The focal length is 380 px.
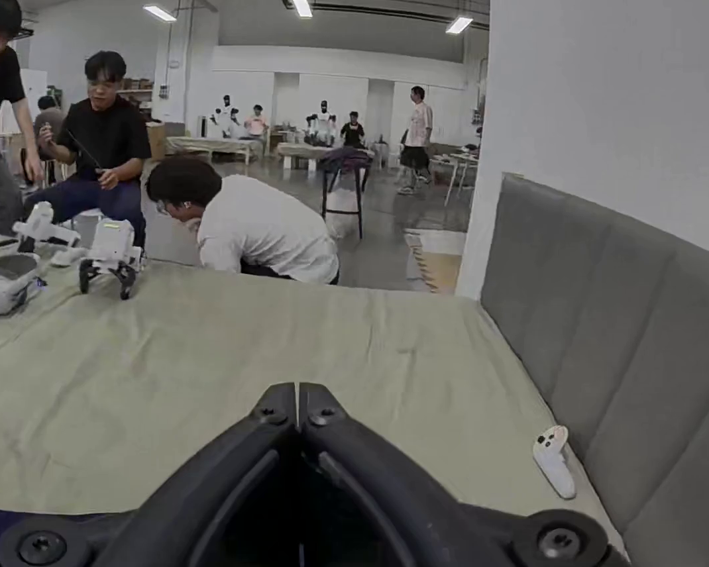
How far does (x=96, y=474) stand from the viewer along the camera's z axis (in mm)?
393

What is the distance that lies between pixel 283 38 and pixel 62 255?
26.649 feet

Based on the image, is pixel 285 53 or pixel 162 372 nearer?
pixel 162 372

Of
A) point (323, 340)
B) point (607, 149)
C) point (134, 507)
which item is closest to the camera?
point (134, 507)

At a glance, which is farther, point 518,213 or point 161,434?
point 518,213

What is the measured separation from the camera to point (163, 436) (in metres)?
0.492

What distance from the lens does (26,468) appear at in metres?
0.348

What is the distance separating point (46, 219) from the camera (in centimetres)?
91.9

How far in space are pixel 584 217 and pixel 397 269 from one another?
2090mm

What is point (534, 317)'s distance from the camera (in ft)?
2.531

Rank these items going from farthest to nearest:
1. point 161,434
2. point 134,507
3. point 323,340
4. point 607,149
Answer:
point 323,340, point 607,149, point 161,434, point 134,507

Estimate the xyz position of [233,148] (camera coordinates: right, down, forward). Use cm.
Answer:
(-254.6, -285.5, 732.9)

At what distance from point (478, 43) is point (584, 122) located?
8.570 meters

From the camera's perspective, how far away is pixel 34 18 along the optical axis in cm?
558.5

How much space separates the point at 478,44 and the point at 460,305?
8.587 m

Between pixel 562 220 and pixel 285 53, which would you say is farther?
pixel 285 53

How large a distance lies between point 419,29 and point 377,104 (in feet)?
6.892

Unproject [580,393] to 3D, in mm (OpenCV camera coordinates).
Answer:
(391, 200, 570)

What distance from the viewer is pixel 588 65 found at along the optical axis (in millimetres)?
633

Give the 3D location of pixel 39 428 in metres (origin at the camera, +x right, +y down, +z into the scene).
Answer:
(-0.463, 0.249, 0.415)

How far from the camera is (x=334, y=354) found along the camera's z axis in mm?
777

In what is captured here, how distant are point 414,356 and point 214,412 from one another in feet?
1.413

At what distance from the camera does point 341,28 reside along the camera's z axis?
702.8 centimetres
